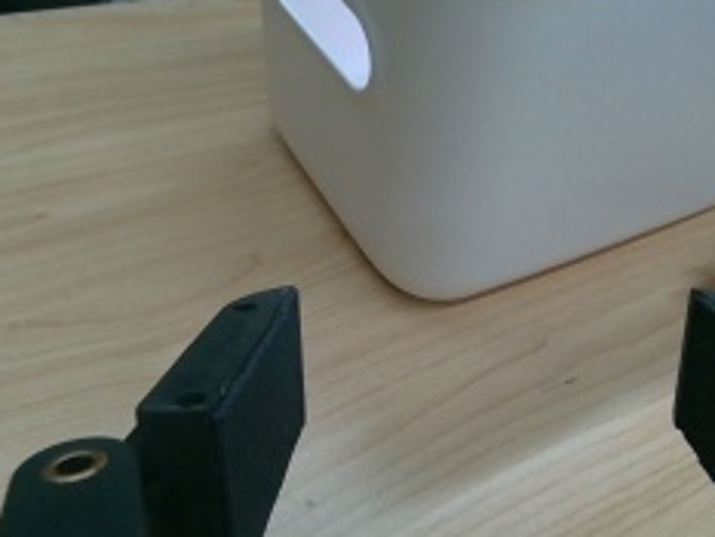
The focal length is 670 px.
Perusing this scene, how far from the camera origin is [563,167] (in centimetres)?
23.7

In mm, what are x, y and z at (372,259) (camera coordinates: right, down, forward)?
(7, -4, 283)

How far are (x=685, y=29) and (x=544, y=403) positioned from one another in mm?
145

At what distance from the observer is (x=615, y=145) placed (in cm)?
24.3

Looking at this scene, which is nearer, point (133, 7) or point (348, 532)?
point (348, 532)

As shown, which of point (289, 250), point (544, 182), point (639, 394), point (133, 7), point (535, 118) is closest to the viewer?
point (535, 118)

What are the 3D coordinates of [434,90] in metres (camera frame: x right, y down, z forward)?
(0.024, -0.054, 0.204)

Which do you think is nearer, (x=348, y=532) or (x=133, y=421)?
(x=348, y=532)

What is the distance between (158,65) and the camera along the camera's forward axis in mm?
392

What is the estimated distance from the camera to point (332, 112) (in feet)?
0.878

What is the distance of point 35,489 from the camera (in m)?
0.064

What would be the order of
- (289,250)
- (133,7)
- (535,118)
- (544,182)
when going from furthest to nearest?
(133,7) > (289,250) > (544,182) > (535,118)

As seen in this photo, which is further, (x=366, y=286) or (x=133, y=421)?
(x=366, y=286)

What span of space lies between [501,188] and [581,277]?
10.1 centimetres

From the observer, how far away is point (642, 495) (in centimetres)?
23.4

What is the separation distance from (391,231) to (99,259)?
0.407 feet

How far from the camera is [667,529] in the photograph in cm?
22.6

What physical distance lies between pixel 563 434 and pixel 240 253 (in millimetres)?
157

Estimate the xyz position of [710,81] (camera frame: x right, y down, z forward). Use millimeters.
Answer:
(133, -71, 240)

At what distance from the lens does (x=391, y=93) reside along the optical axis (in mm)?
218

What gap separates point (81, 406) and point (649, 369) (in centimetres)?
22.5

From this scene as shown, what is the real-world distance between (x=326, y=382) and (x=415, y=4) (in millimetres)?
139

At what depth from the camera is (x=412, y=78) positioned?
0.206 meters
